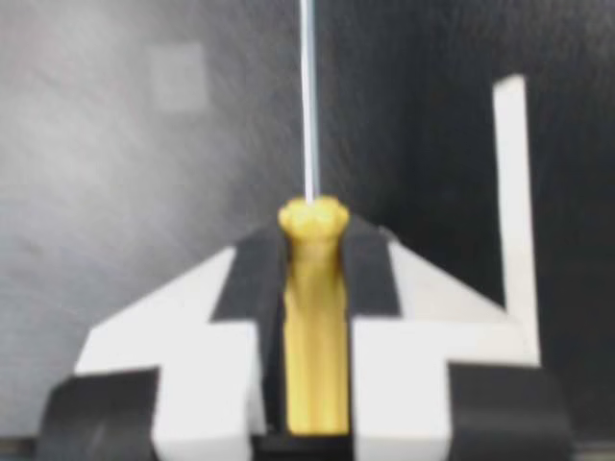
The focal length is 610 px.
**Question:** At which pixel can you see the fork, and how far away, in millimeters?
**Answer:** Not found.

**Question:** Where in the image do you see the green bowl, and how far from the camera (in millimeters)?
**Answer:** Green bowl not found.

